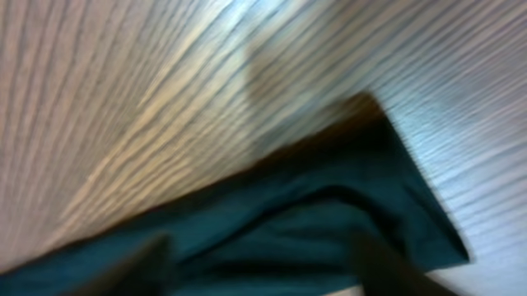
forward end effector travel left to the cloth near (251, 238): 91 mm.
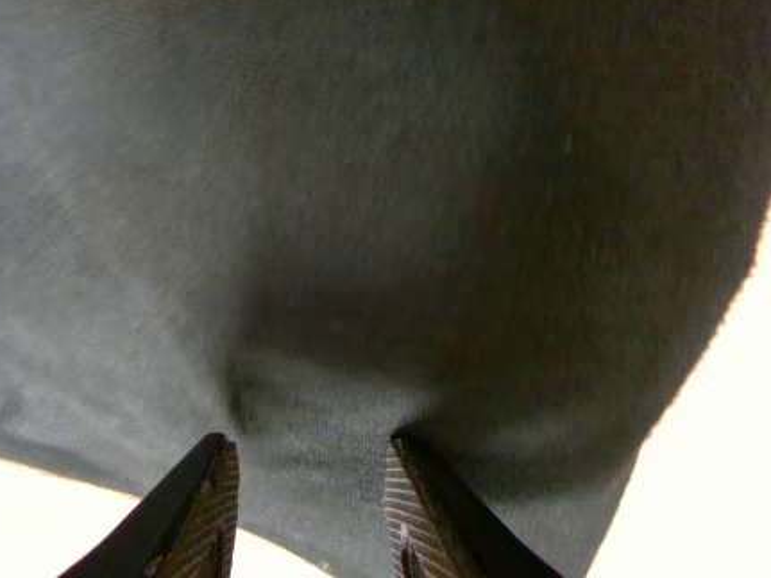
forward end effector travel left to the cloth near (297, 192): 35 mm.
